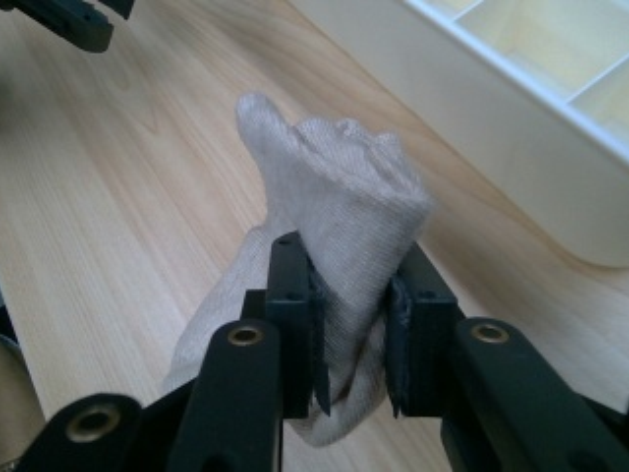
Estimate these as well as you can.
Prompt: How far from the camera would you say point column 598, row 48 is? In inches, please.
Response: 6.9 inches.

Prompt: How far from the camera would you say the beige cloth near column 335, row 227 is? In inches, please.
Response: 3.4 inches.

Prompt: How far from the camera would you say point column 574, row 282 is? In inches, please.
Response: 6.8 inches.

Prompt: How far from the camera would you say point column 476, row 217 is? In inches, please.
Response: 7.5 inches.

